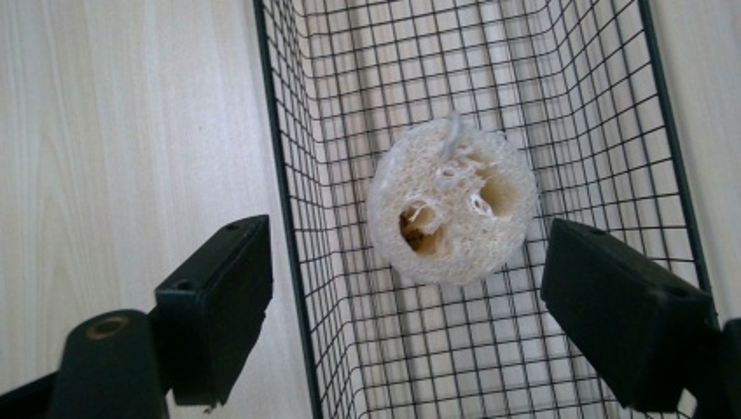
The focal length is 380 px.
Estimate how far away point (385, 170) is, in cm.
13.4
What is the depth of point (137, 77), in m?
0.237
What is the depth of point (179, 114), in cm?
23.4
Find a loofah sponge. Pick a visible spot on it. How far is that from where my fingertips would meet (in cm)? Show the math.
Where the fingertips would meet: pixel (399, 231), depth ≈ 11.2 cm
Loofah sponge: pixel (451, 192), depth ≈ 13.7 cm
Forward = object depth - fingertip depth = 13.7 - 11.2 = 2.5 cm
Right of the fingertips ≈ 2.1 cm
Down from the fingertips ≈ -1.2 cm
Total distance = √(forward² + right² + down²) = √(2.5² + 2.1² + (-1.2)²) = 3.5 cm
